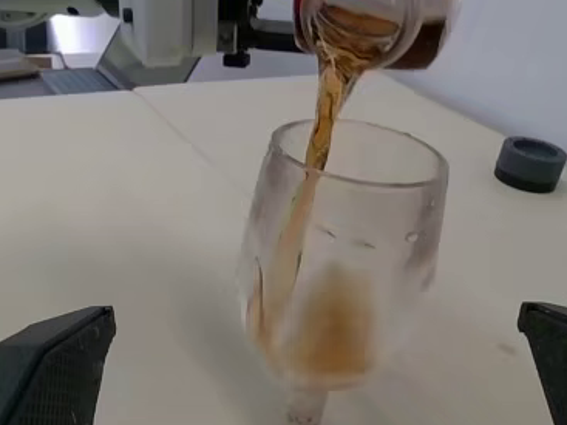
the spot at (59, 74) or the spot at (155, 48) nearer camera:
the spot at (155, 48)
camera distance the spot at (306, 317) minus the spot at (5, 345):
0.134 m
camera-to-spot at (76, 410) distance:
0.081 m
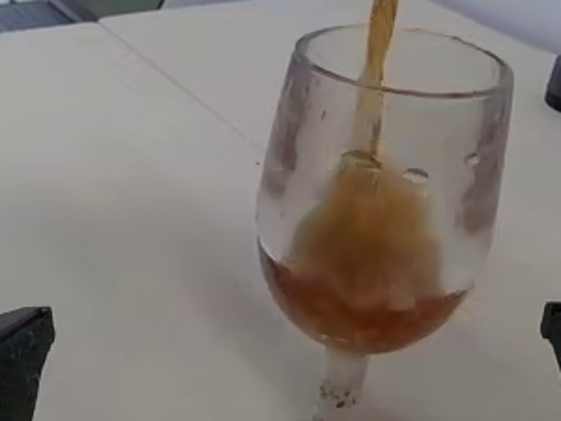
the spot at (313, 158) or the spot at (201, 300) nearer camera:
the spot at (313, 158)
camera distance the spot at (137, 285) minus the spot at (305, 133):
0.173 m
camera-to-drink at pixel (384, 0) distance:
0.210 m
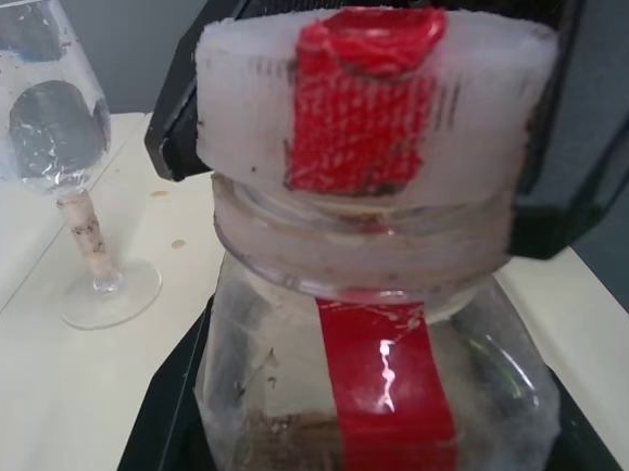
the spot at (35, 50) or the spot at (105, 276) nearer camera:
the spot at (35, 50)
camera distance the spot at (29, 131) minus the spot at (181, 170):
0.128 m
camera-to-spot at (51, 391) distance:
0.232 m
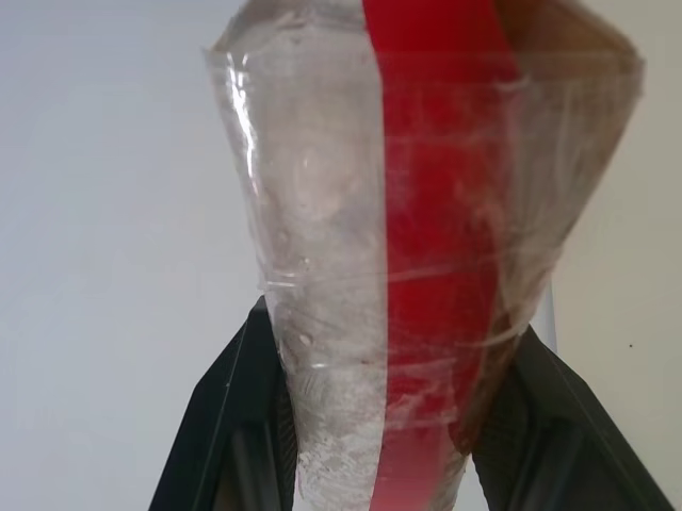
camera-to-spot at (295, 392) distance:
0.068 m
